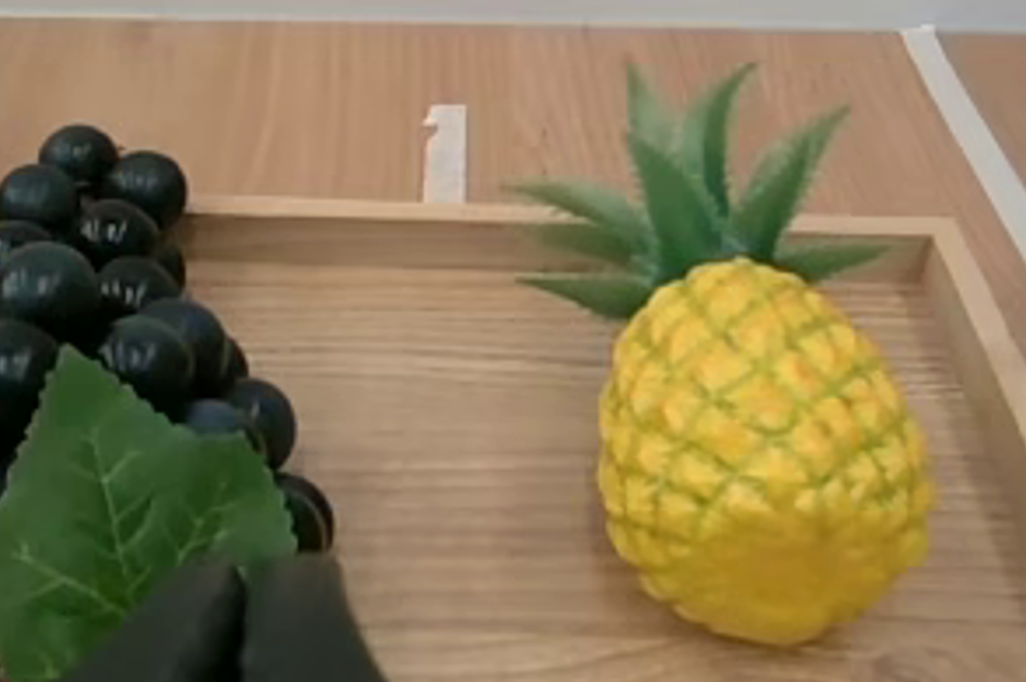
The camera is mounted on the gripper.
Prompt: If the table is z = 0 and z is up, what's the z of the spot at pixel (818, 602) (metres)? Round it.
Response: 0.03 m

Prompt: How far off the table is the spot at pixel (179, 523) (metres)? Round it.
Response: 0.05 m

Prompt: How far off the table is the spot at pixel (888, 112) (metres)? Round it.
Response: 0.00 m

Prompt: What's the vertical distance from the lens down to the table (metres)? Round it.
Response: 0.22 m

